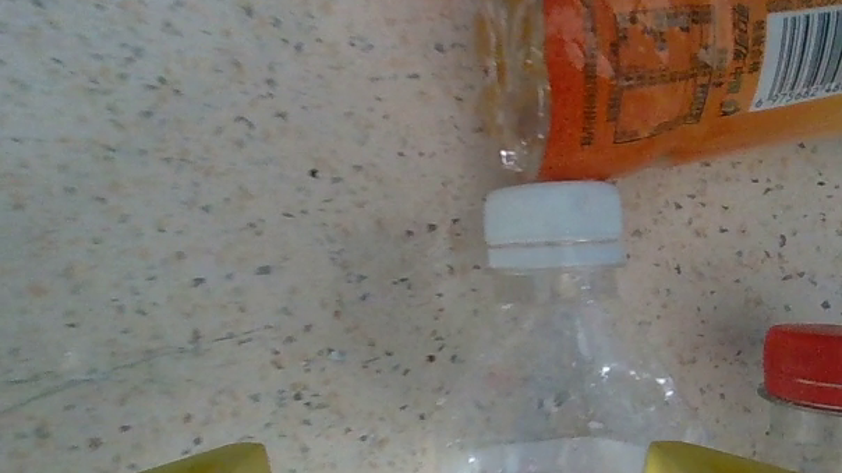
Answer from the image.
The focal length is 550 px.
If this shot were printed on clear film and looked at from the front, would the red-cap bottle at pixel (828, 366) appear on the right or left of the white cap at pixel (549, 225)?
right
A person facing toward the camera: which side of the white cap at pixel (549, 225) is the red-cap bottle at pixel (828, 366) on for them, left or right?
left
